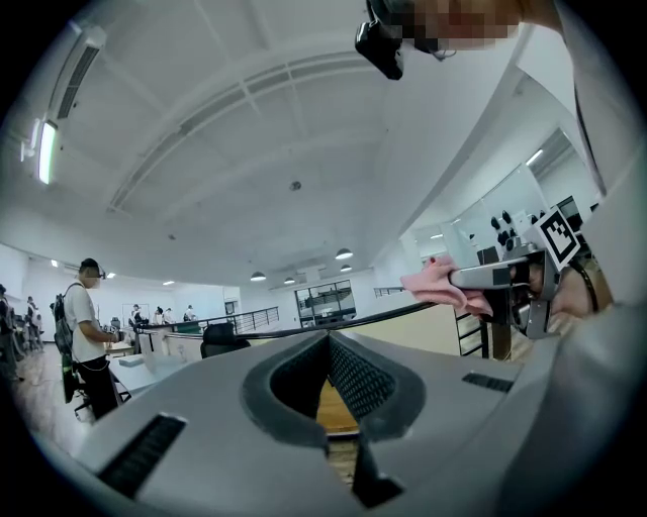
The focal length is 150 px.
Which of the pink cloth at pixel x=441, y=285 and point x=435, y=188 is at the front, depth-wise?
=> The pink cloth at pixel x=441, y=285 is nearer.
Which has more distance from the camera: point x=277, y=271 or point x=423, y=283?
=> Farther: point x=277, y=271
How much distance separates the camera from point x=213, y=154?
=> It's roughly 1.89 m from the lens.
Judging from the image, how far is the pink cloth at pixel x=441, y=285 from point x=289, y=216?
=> Roughly 4.24 m in a straight line.
